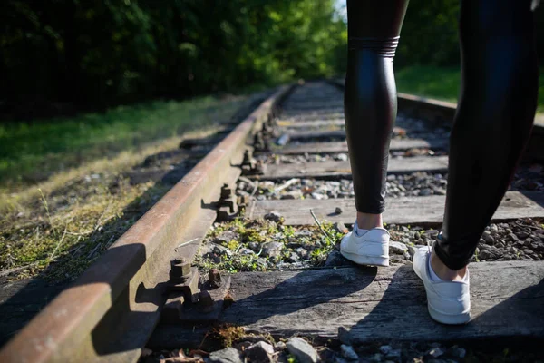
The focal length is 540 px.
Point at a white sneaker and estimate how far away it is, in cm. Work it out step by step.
Location: (443, 292)
Edges: (415, 251), (465, 323)
Size in pixels = sqrt((465 - 415)**2 + (323 - 251)**2) = 88 px
Actual size ~ 15.5 cm
Distance = focal length * actual size / size in pixels = 540 * 15.5 / 88 = 95.1 cm
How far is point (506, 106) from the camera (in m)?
0.855
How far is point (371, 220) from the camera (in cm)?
113.1
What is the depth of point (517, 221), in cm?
139.2
